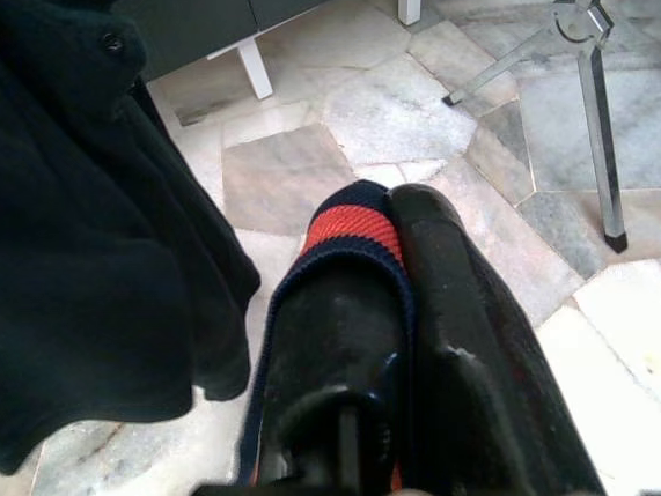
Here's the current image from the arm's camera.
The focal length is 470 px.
The additional distance from the camera to the point at (616, 148), beyond the point at (43, 491), is 13.5 centimetres.
The camera sees the point at (515, 260) at a depth of 80.3 centimetres.
The z-distance from the camera to the point at (221, 130) is 104.2 centimetres.
From the camera's viewpoint, the farther of the point at (291, 116) and the point at (111, 423) is the point at (291, 116).
In the real scene, the point at (111, 423) and the point at (616, 148) are separated by 102.0 centimetres, point to point.
In camera coordinates, the point at (285, 479) has a depth of 7.5 centimetres.
Taking depth into account, the point at (291, 116) and the point at (285, 479) are 100.7 centimetres apart.
